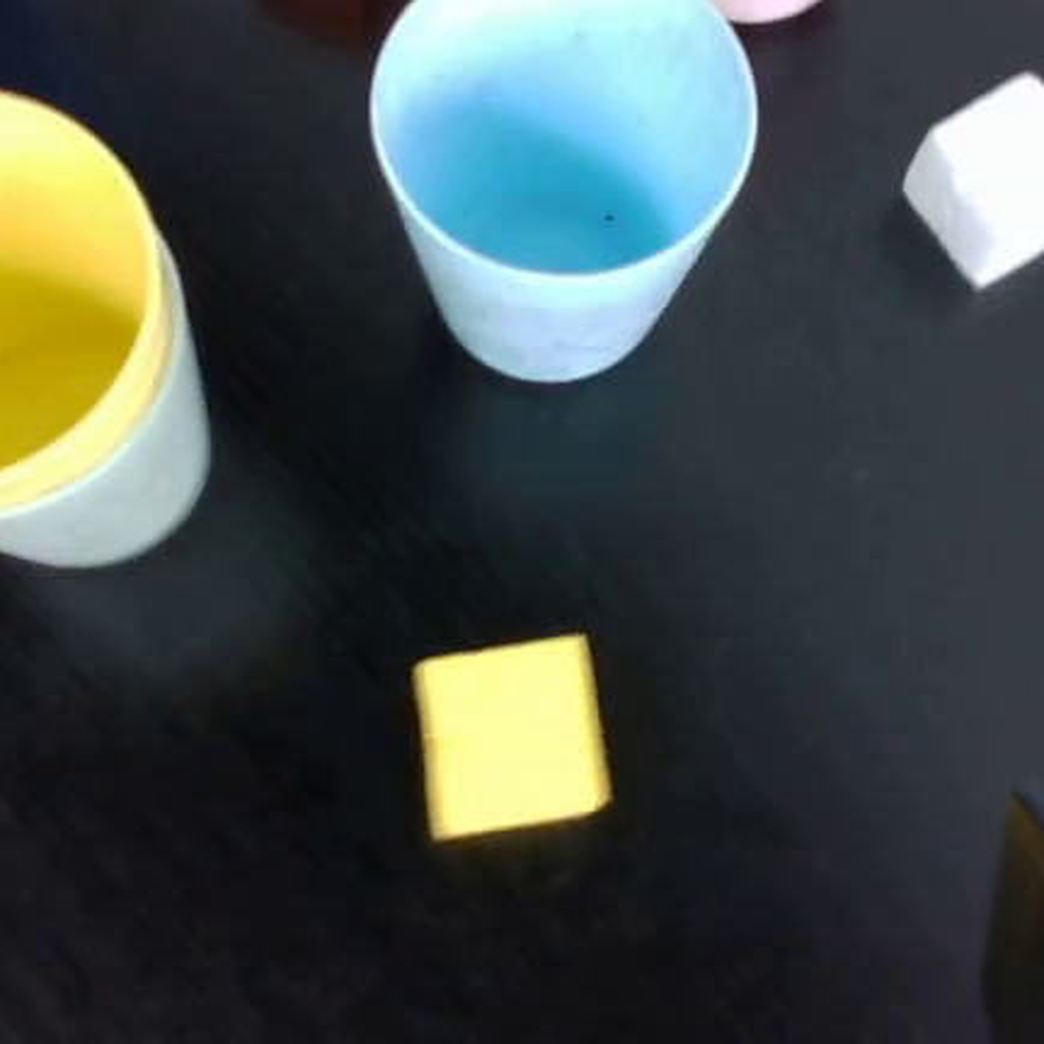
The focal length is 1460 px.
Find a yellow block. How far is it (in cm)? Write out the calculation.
Pixel: (514, 737)
Edges: (497, 647), (523, 829)
Apparent size = √((523 − 497)² + (829 − 647)²) = 184 px
Actual size ≈ 4.1 cm
Depth = focal length × actual size ÷ apparent size = 1460 × 4.1 ÷ 184 = 32.5 cm
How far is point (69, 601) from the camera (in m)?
0.360
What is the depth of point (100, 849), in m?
0.343
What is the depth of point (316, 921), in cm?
34.3
